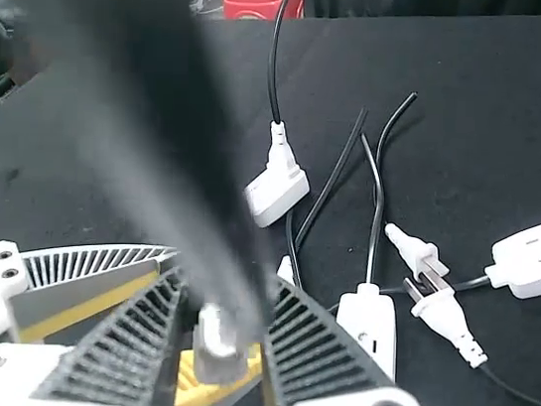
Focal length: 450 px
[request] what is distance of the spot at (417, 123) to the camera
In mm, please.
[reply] about 330 millimeters
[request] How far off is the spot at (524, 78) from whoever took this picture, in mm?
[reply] about 329 millimeters
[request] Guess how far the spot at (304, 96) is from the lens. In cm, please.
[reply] about 39.0 centimeters
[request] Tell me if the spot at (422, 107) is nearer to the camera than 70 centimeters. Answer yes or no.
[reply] yes
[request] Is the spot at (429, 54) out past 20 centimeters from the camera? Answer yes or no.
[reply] yes
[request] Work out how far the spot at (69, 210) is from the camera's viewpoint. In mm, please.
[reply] about 376 millimeters
